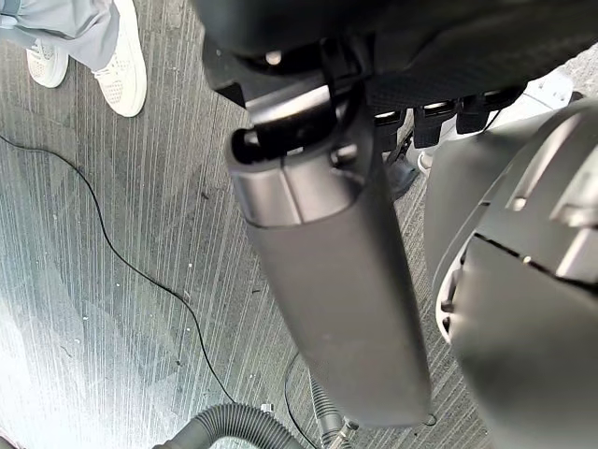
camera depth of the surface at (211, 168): 0.695 m.
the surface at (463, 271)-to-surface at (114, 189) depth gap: 0.709 m.
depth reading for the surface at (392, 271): 0.060 m.
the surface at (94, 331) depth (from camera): 1.142 m.
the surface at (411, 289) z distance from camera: 0.068 m.
